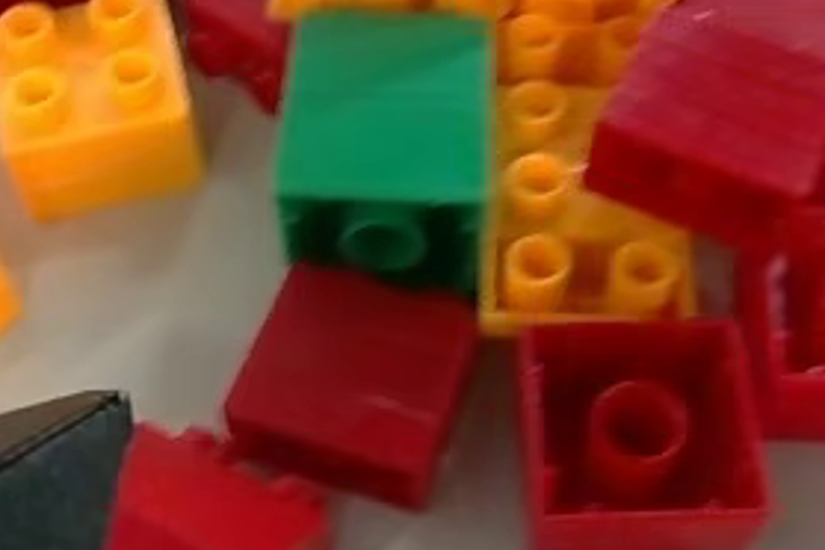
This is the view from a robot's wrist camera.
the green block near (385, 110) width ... 0.029 m.
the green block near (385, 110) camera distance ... 0.165 m.
